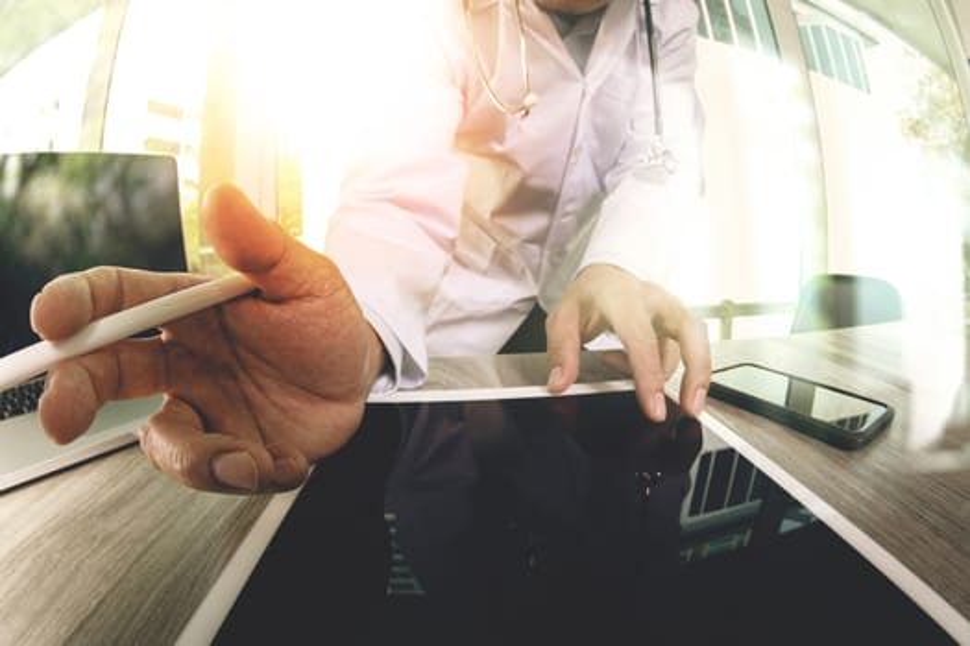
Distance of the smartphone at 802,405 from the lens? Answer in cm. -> 39.4 centimeters.
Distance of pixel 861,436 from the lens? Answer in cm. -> 35.2 centimeters.
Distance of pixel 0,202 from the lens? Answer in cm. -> 34.2 centimeters.
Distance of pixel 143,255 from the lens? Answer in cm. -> 40.6 centimeters.
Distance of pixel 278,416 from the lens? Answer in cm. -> 35.8 centimeters.
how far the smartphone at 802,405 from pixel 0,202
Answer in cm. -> 53.0 centimeters.
